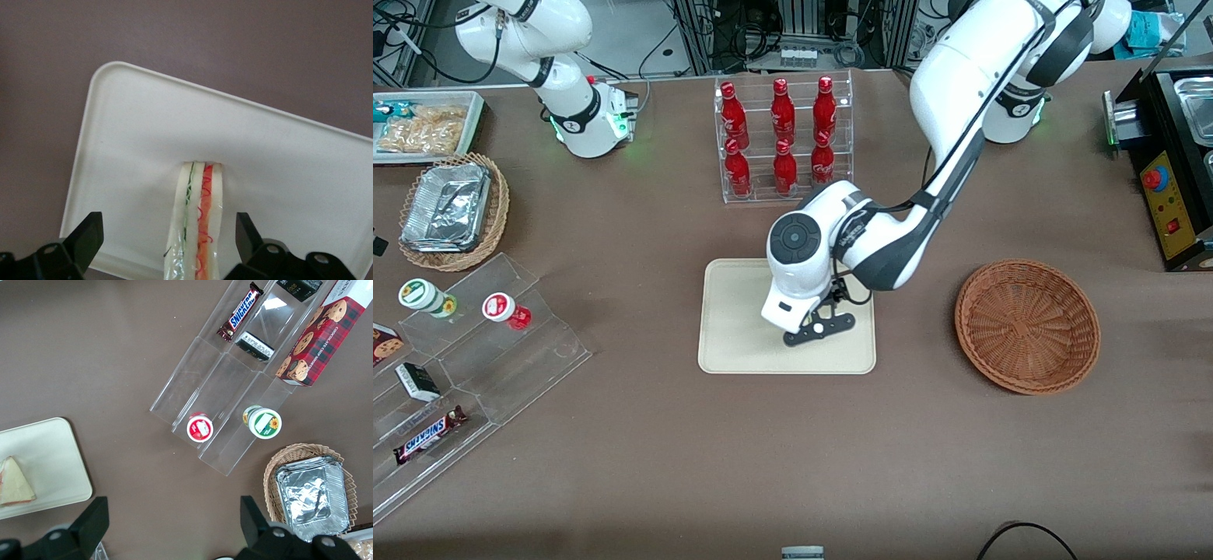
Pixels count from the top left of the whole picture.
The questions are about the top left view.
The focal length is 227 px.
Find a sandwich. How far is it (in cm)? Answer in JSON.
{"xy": [198, 221], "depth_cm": 20.1}
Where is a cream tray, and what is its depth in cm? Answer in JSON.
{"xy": [129, 129], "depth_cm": 26.9}
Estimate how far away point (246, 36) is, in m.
0.241
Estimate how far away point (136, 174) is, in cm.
27.8
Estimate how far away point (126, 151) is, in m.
0.274
